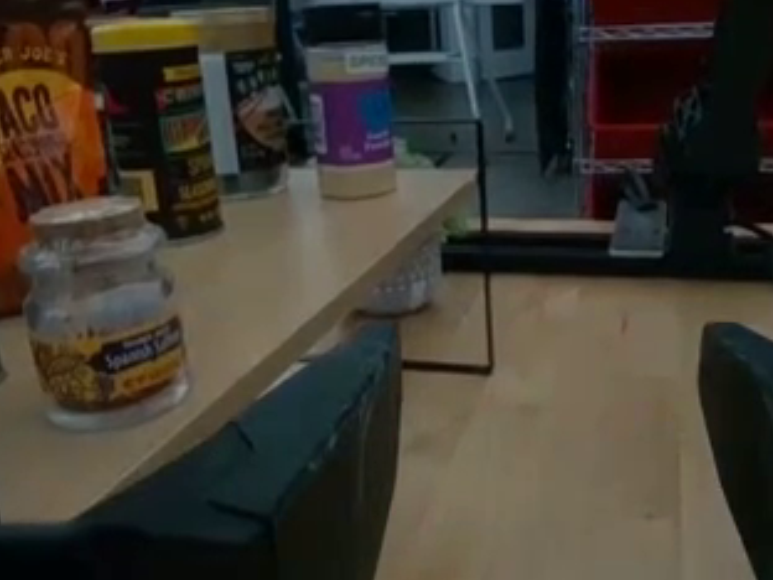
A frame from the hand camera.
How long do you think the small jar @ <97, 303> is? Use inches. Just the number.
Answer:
2.4
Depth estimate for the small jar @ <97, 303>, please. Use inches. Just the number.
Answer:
8.4
